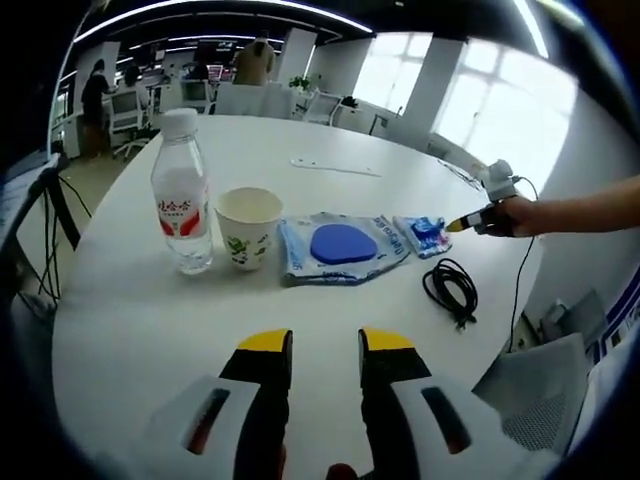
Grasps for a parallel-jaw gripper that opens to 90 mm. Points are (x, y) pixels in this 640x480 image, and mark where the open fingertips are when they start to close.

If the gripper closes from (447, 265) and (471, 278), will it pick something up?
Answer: No

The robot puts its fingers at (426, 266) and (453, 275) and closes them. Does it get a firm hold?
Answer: No

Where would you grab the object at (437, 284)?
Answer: [[432, 258], [450, 285]]

